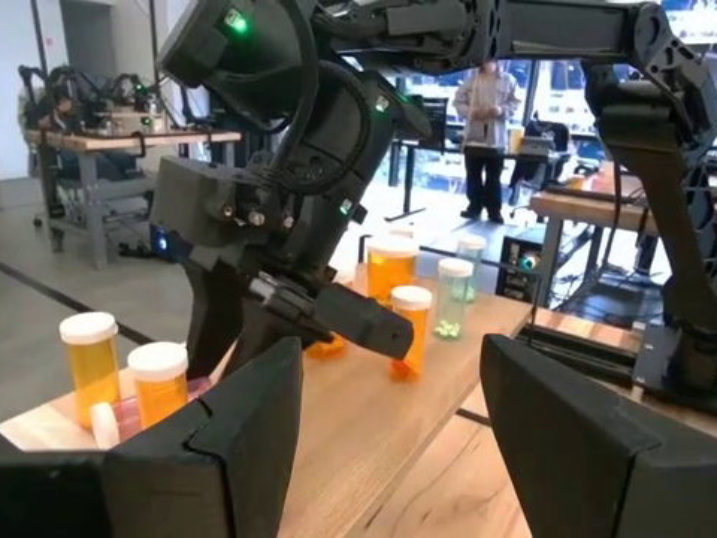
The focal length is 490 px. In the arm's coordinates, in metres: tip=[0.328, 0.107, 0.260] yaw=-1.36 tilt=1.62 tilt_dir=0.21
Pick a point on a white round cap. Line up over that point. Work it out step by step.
White round cap: at (410, 296)
Spot straight below the gripper: below the picture
Offset right in the picture ≈ 0.035 m
Offset up in the picture ≈ 0.197 m
Picture right, in the arm's axes = (cos(yaw), sin(yaw)) = (cos(-1.36), sin(-1.36)) = (0.209, -0.978)
Picture up, in the arm's axes = (-sin(yaw), cos(yaw)) = (0.978, 0.209)
Move = offset right * picture right + offset up * picture up = 0.035 * (0.209, -0.978) + 0.197 * (0.978, 0.209) = (0.200, 0.007) m
Target = tip + move = (0.328, 0.107) + (0.200, 0.007) = (0.528, 0.114) m
Length of the move = sqrt(0.200^2 + 0.007^2) = 0.200 m
Lined up to begin with (within 0.02 m)? 0.200 >= 0.02, so no
